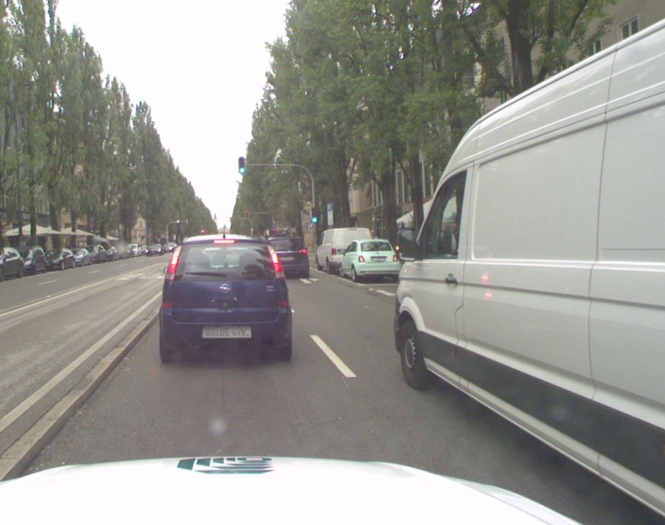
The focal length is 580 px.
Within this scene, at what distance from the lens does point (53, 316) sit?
415 inches

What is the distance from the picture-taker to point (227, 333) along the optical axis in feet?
22.3

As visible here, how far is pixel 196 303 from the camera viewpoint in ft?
22.2

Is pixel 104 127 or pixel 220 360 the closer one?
pixel 220 360

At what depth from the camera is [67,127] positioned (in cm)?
5171

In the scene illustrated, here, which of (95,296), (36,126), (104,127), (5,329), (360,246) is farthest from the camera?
(104,127)

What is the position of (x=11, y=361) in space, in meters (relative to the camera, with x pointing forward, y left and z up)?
(6.47, 3.92, -1.21)

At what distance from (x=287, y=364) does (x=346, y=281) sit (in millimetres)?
13382

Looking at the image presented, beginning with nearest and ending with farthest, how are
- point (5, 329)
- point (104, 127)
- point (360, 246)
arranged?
1. point (5, 329)
2. point (360, 246)
3. point (104, 127)

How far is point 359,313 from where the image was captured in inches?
469

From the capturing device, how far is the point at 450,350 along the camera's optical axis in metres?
5.09

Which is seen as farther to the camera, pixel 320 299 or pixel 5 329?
pixel 320 299

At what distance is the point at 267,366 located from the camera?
6.95m

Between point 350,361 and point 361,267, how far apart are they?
12943mm

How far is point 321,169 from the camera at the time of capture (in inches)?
2047

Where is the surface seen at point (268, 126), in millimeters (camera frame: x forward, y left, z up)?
(60711, 7145, 14331)

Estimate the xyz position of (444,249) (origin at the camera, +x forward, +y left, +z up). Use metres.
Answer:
(5.67, -0.98, 0.13)

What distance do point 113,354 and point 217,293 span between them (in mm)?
1597

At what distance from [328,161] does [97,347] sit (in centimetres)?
4663

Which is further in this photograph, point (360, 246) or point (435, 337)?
point (360, 246)

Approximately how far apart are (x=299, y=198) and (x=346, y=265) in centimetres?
4354

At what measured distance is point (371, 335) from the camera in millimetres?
9312

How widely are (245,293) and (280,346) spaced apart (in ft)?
2.63
